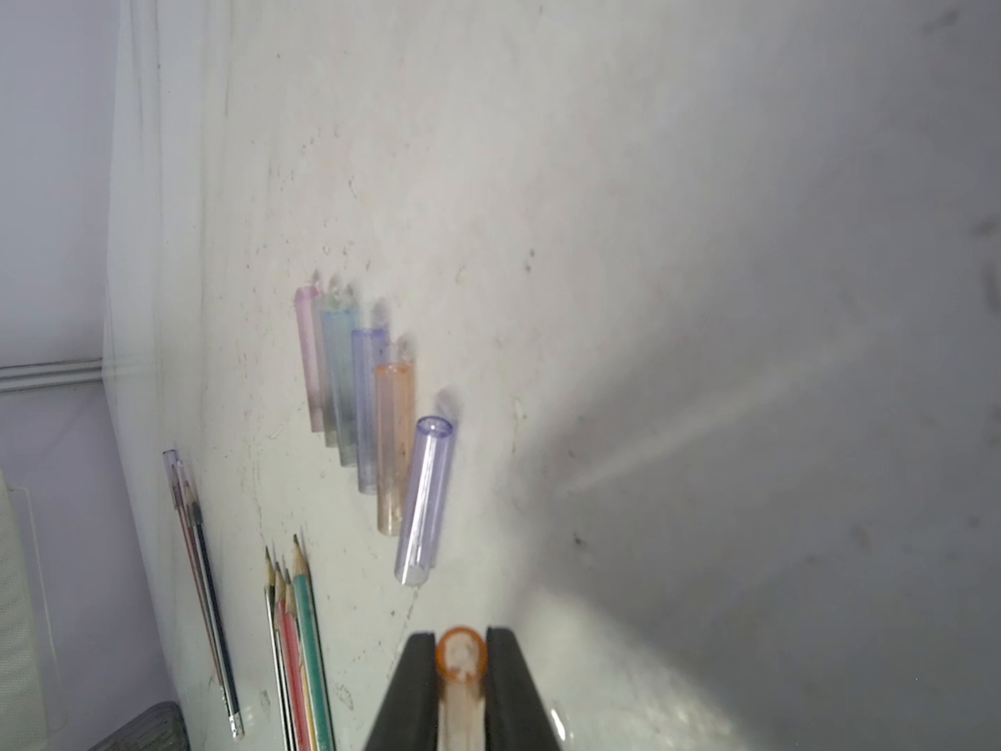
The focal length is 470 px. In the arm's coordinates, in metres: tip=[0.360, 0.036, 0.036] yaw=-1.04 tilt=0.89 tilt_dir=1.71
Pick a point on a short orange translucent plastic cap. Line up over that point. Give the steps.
Short orange translucent plastic cap: pixel (460, 660)
Going straight down, the gripper lands at: (533, 608)
Error right in the picture ≈ 0.006 m (measured in the arm's xy plane; from this camera angle, the point appears left of the landing spot)
Error up in the picture ≈ 0.005 m (measured in the arm's xy plane; from this camera angle, the point appears below the landing spot)
Picture right, in the arm's axes = (cos(yaw), sin(yaw)) = (cos(-1.04), sin(-1.04)) = (0.506, -0.862)
Picture up, in the arm's axes = (-sin(yaw), cos(yaw)) = (0.862, 0.506)
Move = error right · picture right + error up · picture up = 0.006 · (0.506, -0.862) + 0.005 · (0.862, 0.506) = (0.007, -0.003) m
Target = tip + move = (0.360, 0.036) + (0.007, -0.003) = (0.367, 0.033) m
Distance to move = √(0.007² + (-0.003)²) = 0.008 m
Lined up before moving (within 0.02 m)? 0.008 < 0.02, so yes
